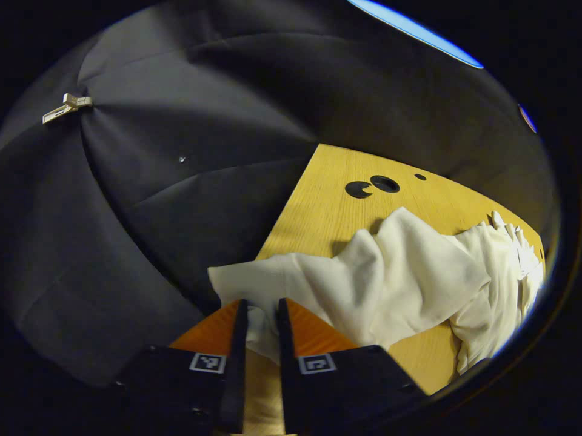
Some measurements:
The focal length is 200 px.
- How far does pixel <282, 227> lie from the point of view of this shot? Answer in centimeters. Format: JSON
- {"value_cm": 23.4}
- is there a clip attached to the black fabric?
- yes, there is
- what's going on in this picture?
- a gripper with orange and black fingers is over a crumpled cream cloth on a light wooden surface, with black fabric draped around it.
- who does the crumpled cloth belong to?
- i can't tell who owns it from the photo.
